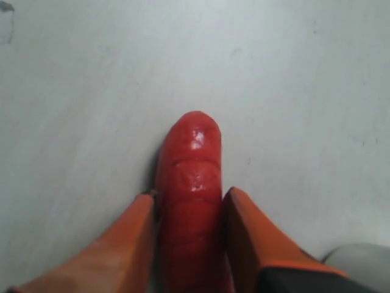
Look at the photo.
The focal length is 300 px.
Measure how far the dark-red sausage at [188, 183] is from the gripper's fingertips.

approximately 21 mm

